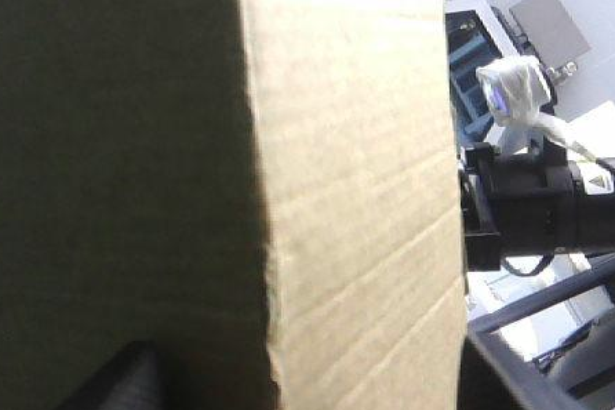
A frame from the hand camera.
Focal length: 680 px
Determine how far the end effector tips are from the box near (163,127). (Unit: mm) Roughly is fine.
That's about 52 millimetres.

